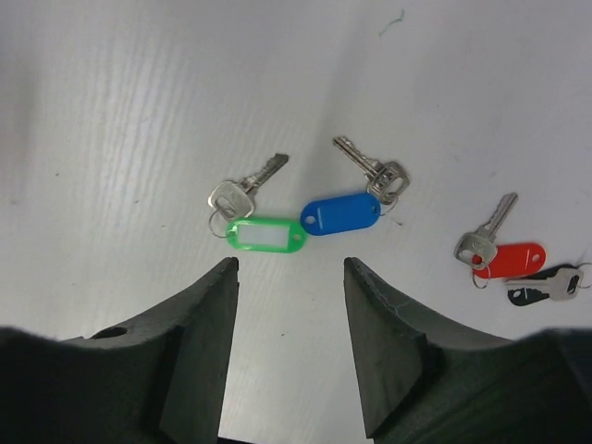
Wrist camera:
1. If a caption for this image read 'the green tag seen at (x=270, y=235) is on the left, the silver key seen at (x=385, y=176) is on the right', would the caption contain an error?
no
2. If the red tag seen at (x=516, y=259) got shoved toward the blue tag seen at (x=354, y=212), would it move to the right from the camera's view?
no
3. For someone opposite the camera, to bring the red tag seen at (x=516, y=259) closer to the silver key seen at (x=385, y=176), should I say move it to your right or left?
right
